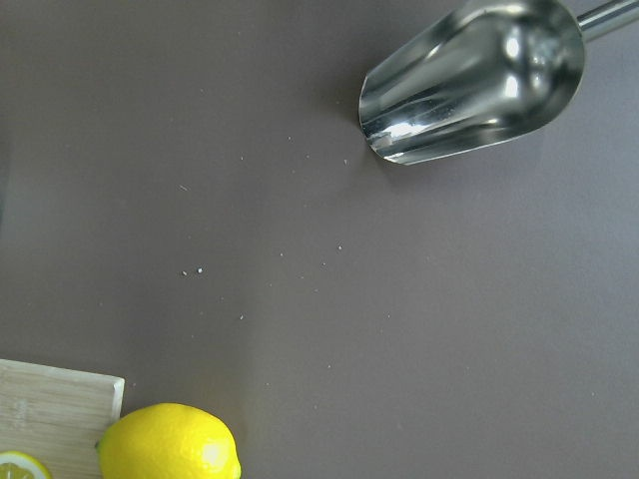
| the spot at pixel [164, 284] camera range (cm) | 34 |
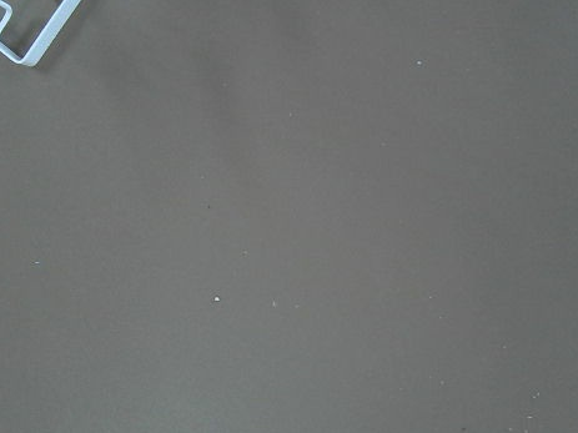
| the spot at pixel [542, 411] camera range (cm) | 37 |
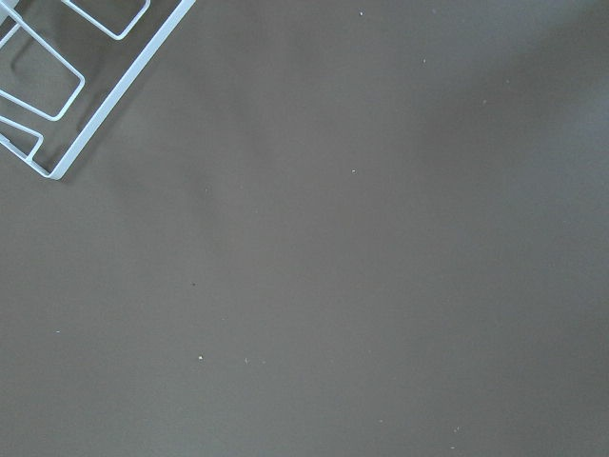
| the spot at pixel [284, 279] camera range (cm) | 37 |
